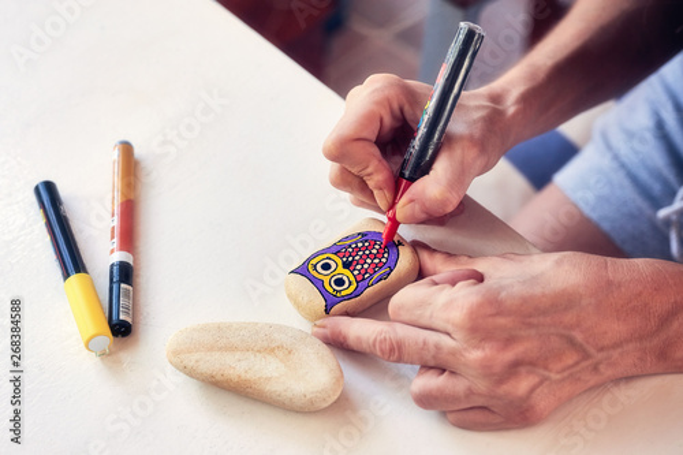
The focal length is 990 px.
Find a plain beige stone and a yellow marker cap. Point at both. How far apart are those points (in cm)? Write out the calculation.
Plain beige stone: at (260, 362), depth ≈ 58.7 cm
Yellow marker cap: at (88, 313), depth ≈ 59.9 cm
Difference across the image ≈ 10.8 cm
Depth difference = 59.9 − 58.7 = 1.2 cm
Distance = √(difference across the image² + depth difference²) = √(10.8² + 1.2²) = 10.9 cm
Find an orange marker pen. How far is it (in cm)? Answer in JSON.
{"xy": [122, 241], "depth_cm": 64.0}
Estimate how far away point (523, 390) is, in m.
0.58
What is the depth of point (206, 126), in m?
0.71
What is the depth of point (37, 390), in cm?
58.4
